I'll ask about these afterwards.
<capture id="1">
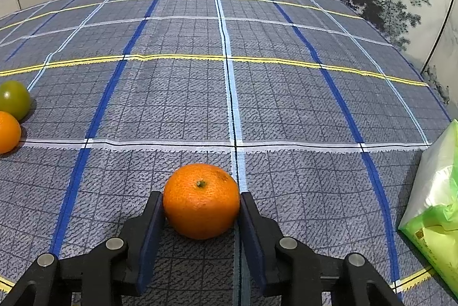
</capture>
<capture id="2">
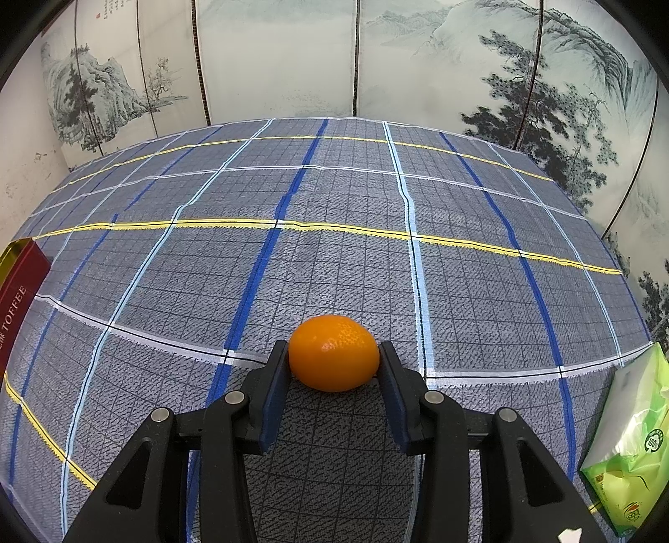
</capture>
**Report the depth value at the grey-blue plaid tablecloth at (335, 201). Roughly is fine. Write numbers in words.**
Two hundred thirteen millimetres

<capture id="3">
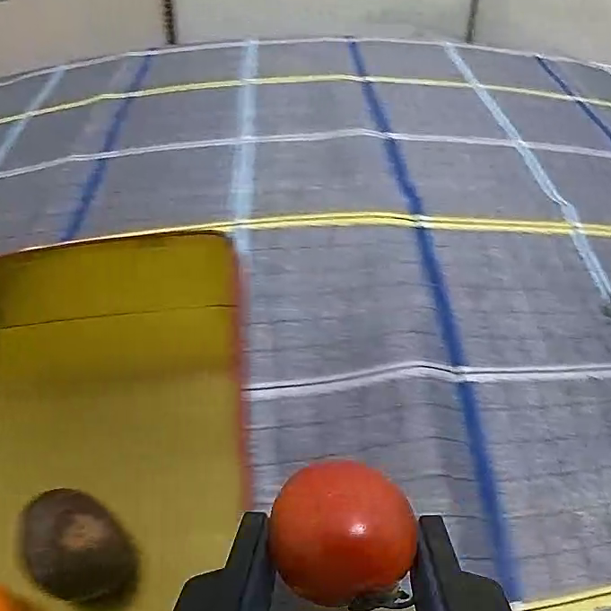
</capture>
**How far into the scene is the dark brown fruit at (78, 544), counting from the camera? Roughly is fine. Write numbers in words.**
One hundred sixty-eight millimetres

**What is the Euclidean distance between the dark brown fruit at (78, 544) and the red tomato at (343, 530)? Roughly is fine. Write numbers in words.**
One hundred fourteen millimetres

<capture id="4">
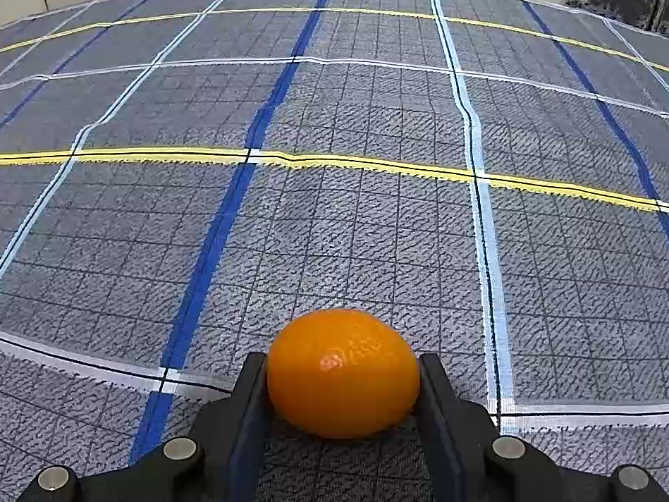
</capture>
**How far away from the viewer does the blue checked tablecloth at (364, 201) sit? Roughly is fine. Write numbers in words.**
One hundred seventy-five millimetres

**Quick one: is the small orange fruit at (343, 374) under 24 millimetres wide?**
No

